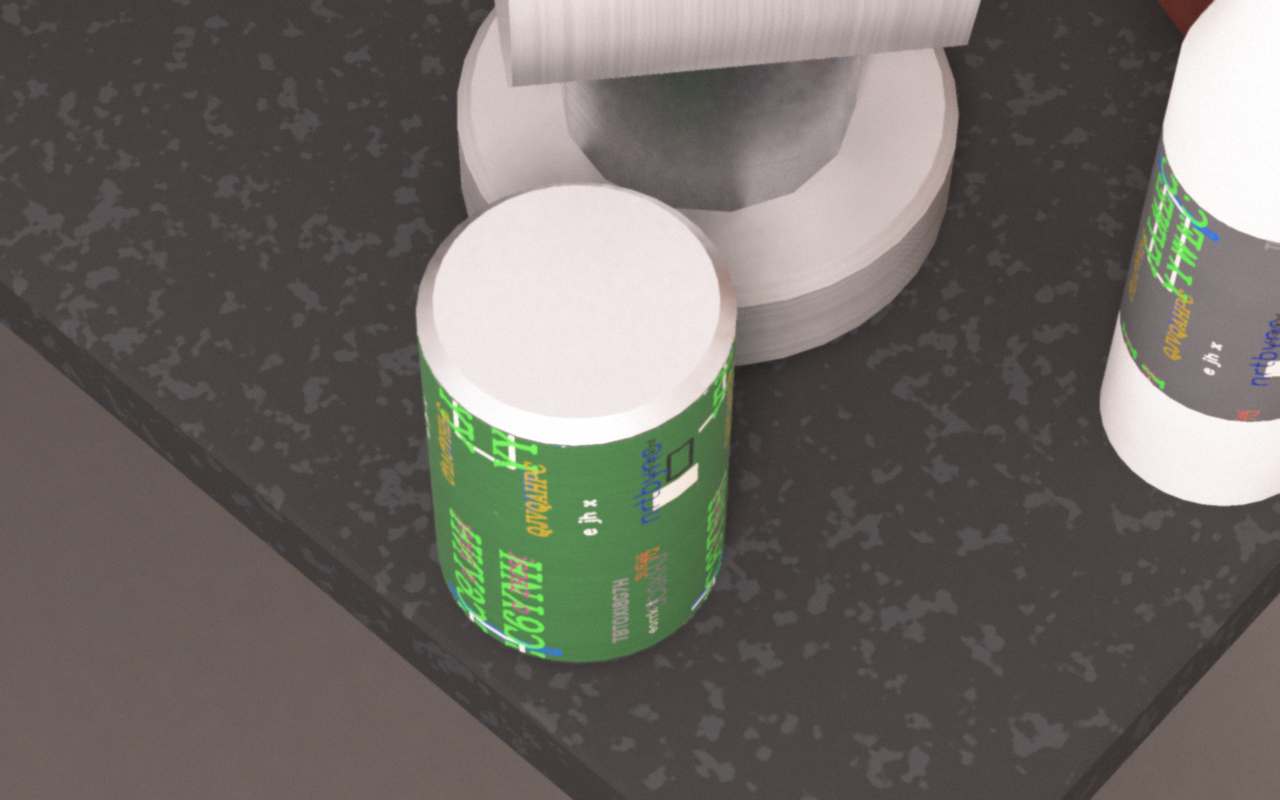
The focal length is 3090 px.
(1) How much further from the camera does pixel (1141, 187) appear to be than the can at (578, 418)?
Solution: approx. 6.9 in
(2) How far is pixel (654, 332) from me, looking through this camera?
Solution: approx. 27.7 in
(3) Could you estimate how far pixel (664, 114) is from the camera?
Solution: approx. 31.0 in
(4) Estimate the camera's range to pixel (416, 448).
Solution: approx. 32.2 in
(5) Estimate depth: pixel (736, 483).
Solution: approx. 32.0 in
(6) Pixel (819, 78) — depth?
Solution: approx. 31.1 in
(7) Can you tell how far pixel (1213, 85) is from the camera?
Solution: approx. 27.4 in
